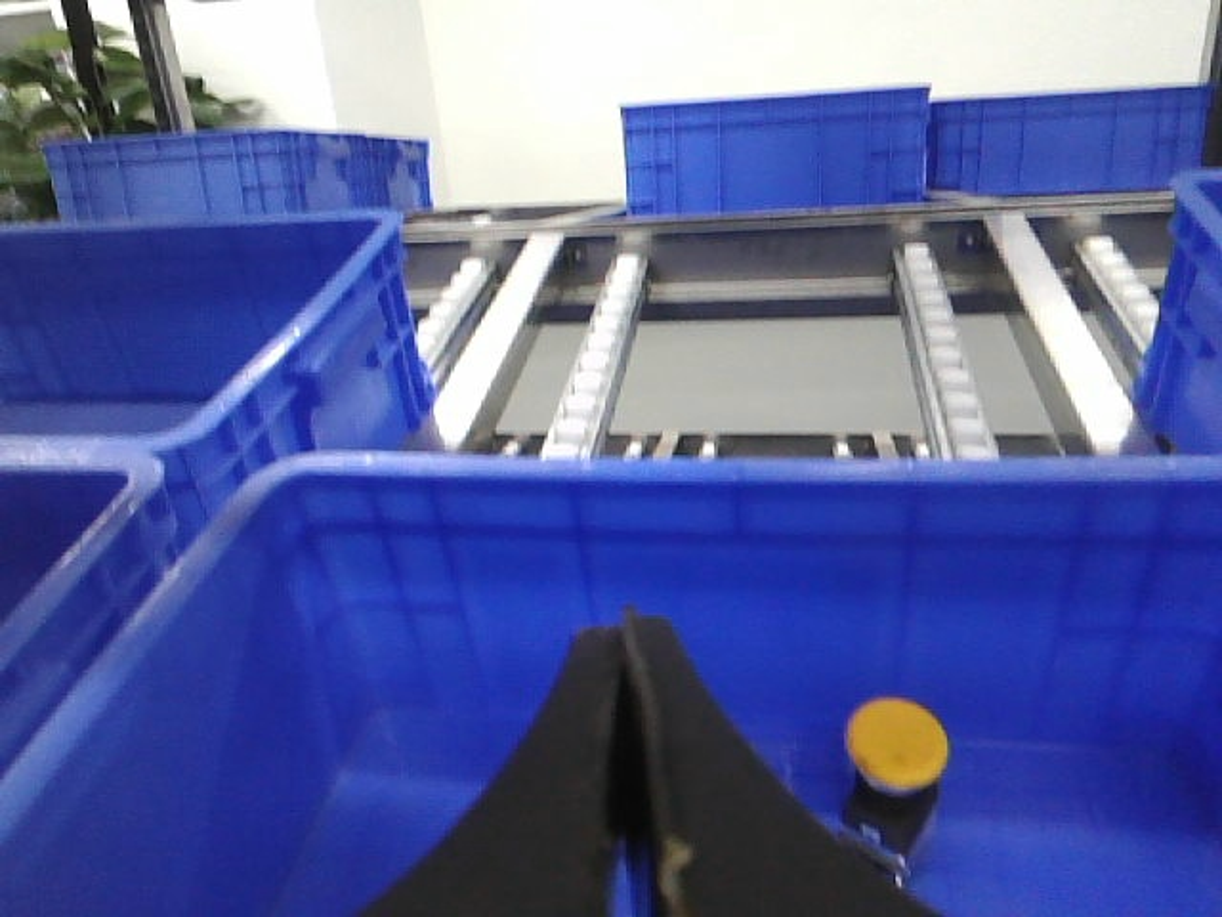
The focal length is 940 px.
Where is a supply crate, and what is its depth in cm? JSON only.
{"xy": [210, 172], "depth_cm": 150.3}
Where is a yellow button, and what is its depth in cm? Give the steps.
Position in the image: (898, 744)
Endpoints: (846, 746), (948, 746)
Span in the image = 948 − 846 = 102 px
Real span ≈ 3.8 cm
Distance = focal length × real span ÷ span in the image = 940 × 3.8 ÷ 102 = 35.0 cm
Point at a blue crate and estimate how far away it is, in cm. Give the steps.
Position in the image: (833, 148)
Endpoints: (627, 163), (924, 144)
Span in the image = √((924 − 627)² + (163 − 144)²) = 298 px
Real span ≈ 42.7 cm
Distance = focal length × real span ÷ span in the image = 940 × 42.7 ÷ 298 = 134.7 cm
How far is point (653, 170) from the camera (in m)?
1.416
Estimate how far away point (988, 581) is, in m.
0.397
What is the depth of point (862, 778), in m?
0.375
